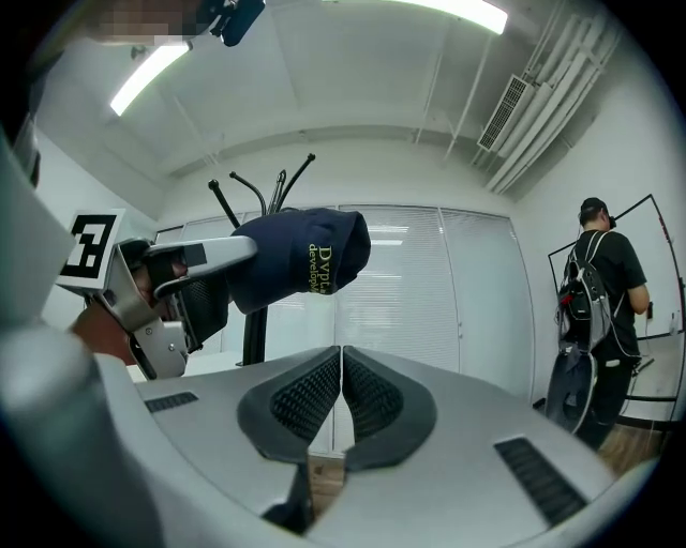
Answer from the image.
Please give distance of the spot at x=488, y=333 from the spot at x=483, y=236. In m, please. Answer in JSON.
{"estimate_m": 1.02}

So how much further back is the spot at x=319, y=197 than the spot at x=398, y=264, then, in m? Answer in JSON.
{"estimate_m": 0.21}

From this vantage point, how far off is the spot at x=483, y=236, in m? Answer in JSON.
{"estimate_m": 1.42}

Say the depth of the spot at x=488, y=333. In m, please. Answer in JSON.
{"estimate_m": 1.20}

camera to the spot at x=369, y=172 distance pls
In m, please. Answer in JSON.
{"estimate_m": 1.64}

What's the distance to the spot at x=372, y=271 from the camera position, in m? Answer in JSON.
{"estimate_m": 1.37}

